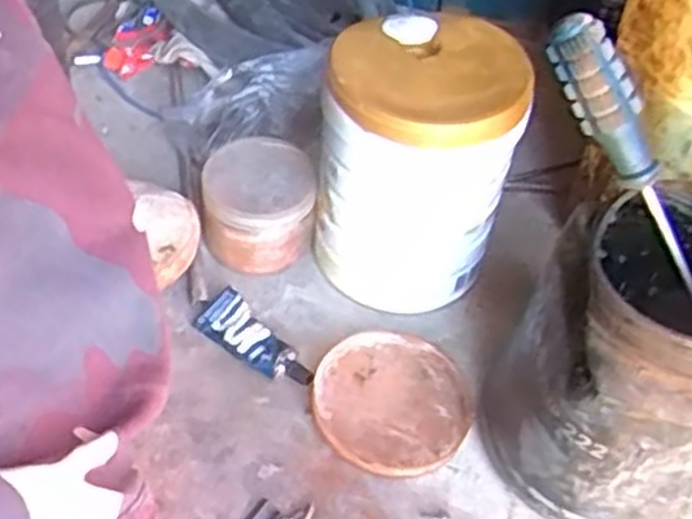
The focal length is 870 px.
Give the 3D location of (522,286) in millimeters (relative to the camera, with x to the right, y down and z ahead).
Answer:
(128, 19, 652)

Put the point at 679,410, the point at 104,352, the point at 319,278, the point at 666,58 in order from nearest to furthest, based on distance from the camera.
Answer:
1. the point at 104,352
2. the point at 679,410
3. the point at 666,58
4. the point at 319,278

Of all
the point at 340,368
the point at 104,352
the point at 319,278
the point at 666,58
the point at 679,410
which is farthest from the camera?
the point at 319,278

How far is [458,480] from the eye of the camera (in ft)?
1.795

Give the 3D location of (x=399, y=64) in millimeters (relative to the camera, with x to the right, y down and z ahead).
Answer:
(33, -123, 543)

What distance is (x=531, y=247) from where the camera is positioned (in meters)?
0.684

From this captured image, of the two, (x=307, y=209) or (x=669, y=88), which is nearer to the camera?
(x=669, y=88)

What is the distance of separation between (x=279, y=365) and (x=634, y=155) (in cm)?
25.7

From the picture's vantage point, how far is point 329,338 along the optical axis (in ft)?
1.976

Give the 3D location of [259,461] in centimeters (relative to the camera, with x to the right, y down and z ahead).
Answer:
(-5.4, 12.6, 54.6)

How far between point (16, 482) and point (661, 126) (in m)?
0.444

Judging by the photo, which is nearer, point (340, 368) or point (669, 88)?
point (669, 88)

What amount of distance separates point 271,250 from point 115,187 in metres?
0.336

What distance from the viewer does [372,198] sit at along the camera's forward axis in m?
0.566

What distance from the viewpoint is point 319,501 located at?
531 millimetres

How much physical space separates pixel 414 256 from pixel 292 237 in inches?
3.58

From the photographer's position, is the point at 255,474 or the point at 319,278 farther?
the point at 319,278

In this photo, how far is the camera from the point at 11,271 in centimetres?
26.5

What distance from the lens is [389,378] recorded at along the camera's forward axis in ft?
1.934

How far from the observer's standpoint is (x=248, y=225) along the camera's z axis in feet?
1.962

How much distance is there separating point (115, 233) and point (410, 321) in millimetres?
356

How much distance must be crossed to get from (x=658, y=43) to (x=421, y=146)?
15.9 cm

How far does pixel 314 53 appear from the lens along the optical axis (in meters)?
0.722
